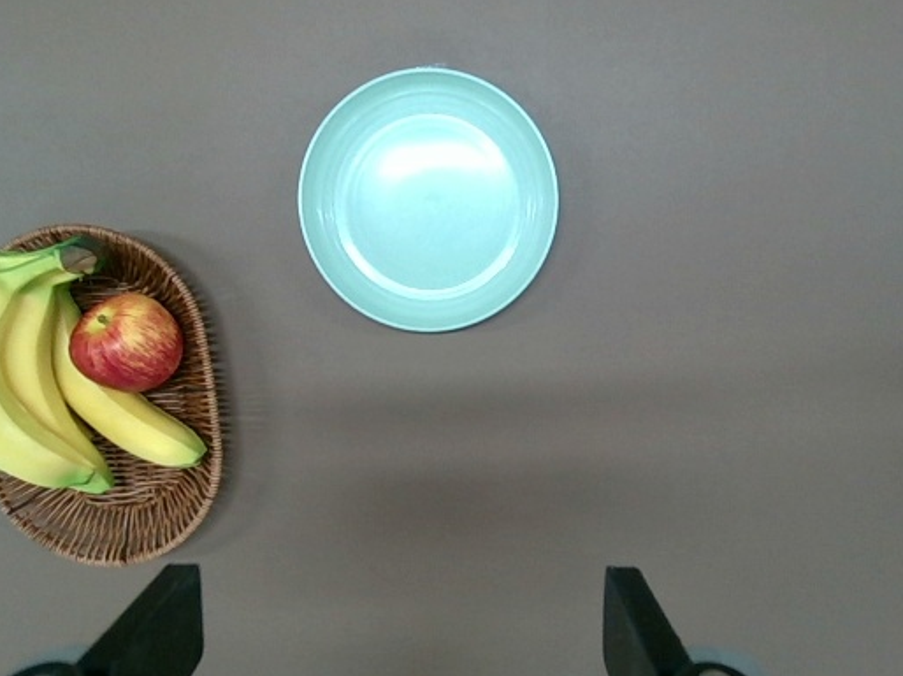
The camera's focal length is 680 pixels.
how far away is the mint-green plate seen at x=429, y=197 from the camera in this shot
Give it in cm. Reply in plain English.
Close to 53.3 cm.
Which vertical adjustment, up or down in the camera picture, aims the jaws straight at the mint-green plate? Reply in plain English.
It has to go up to point at the mint-green plate.
